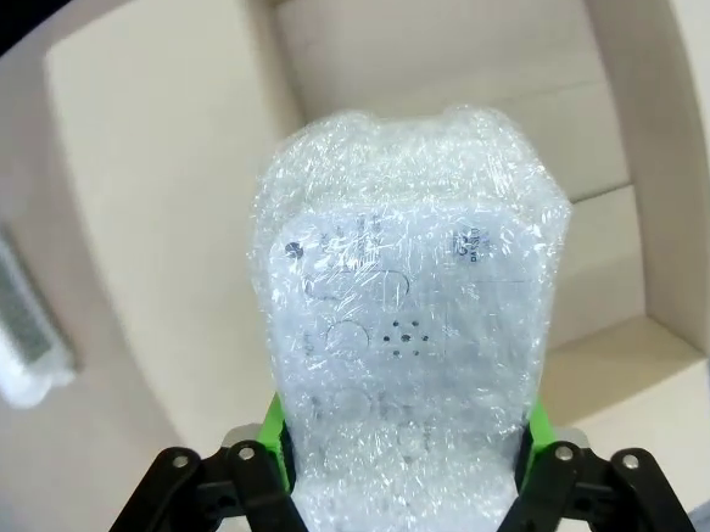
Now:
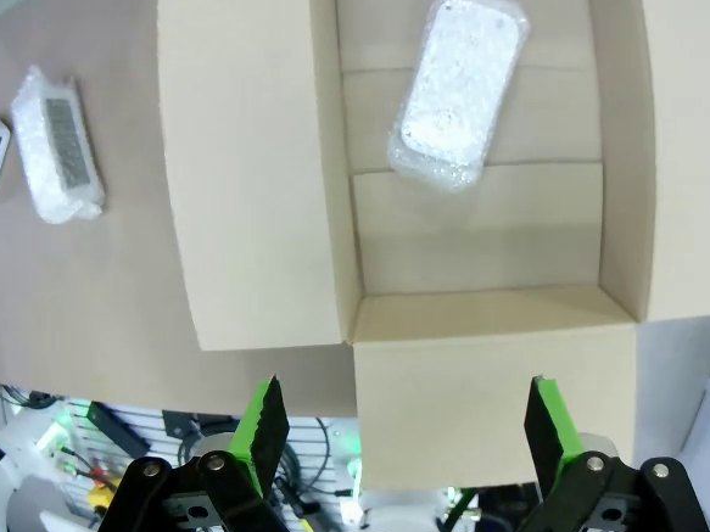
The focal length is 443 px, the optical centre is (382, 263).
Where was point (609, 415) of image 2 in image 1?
[693, 454]
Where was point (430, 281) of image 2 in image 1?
hidden
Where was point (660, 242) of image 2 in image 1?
out of view
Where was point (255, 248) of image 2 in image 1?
hidden
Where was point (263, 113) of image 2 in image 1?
[241, 259]
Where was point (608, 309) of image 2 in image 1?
[668, 346]
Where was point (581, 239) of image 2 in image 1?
[622, 273]
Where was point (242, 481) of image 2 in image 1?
on the gripper
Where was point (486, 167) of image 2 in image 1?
hidden
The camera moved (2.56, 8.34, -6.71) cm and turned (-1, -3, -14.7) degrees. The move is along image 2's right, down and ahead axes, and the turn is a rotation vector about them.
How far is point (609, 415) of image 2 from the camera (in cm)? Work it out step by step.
In image 1: (693, 454)
Lens distortion: too large to triangulate
Depth by eye: about 33.6 cm
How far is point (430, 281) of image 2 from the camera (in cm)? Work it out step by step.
In image 1: hidden, so can't triangulate
Depth by eye: about 43.7 cm
